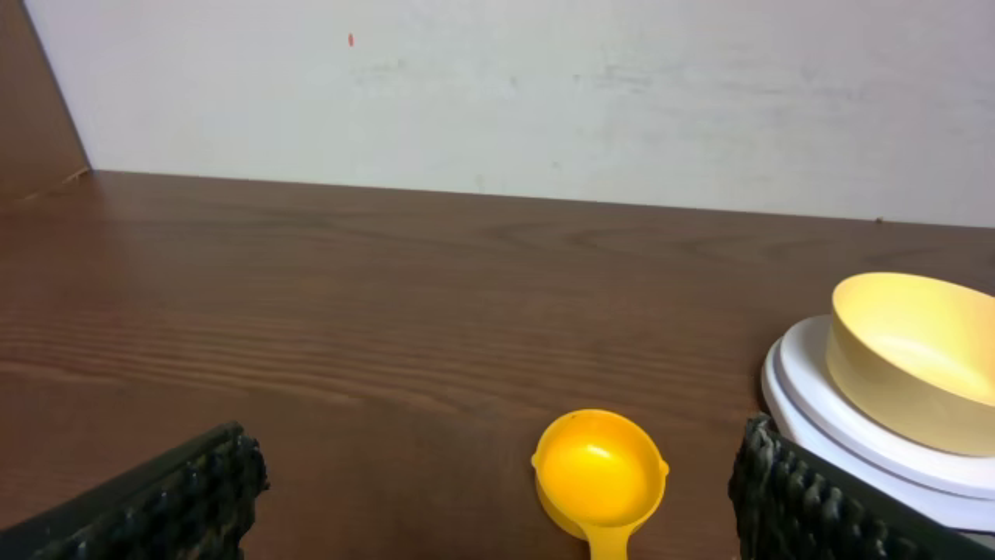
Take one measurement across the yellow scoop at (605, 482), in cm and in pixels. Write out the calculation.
Real size ~ 6.2 cm
Endpoints: (549, 427), (643, 520)
Apparent size = sqrt((643 - 549)**2 + (520 - 427)**2) = 132 px
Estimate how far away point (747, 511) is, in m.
0.096
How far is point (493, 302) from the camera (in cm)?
41.5
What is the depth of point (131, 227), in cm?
49.5
